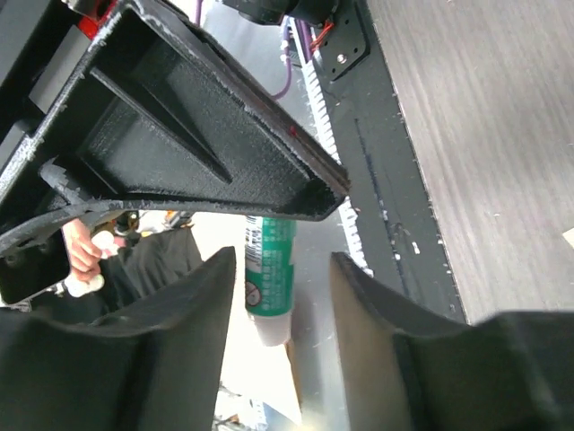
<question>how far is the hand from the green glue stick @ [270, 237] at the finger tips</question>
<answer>Looks like 0.03 meters.</answer>
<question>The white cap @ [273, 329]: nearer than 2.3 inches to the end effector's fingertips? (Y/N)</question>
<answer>Y.</answer>
